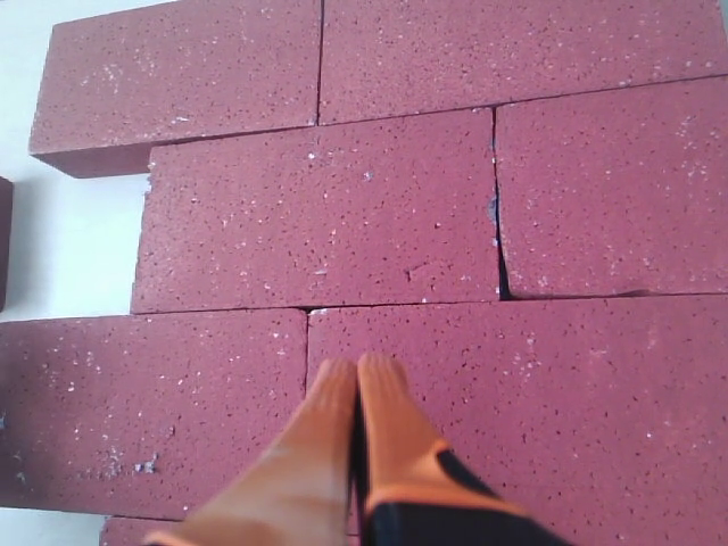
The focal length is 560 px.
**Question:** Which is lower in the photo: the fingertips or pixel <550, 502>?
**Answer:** Pixel <550, 502>.

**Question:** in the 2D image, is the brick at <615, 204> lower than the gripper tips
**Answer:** No.

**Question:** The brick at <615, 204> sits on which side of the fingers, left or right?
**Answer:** right

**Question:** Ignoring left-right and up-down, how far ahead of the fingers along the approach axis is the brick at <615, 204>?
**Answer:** 18.8 cm forward.

